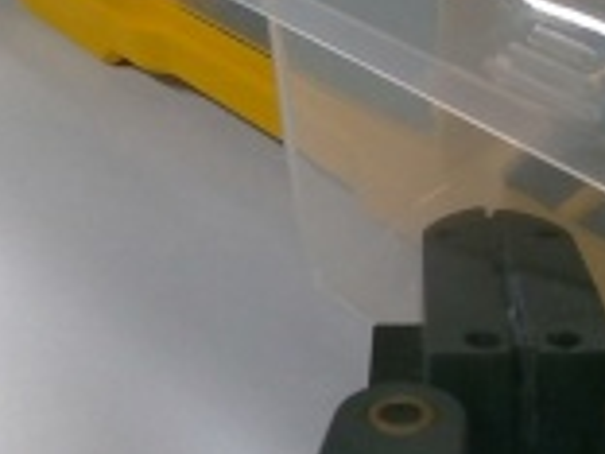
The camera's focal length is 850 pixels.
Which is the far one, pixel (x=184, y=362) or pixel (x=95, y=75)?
pixel (x=95, y=75)
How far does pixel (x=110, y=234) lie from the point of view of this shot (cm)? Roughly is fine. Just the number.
22
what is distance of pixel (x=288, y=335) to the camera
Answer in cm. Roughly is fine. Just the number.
19
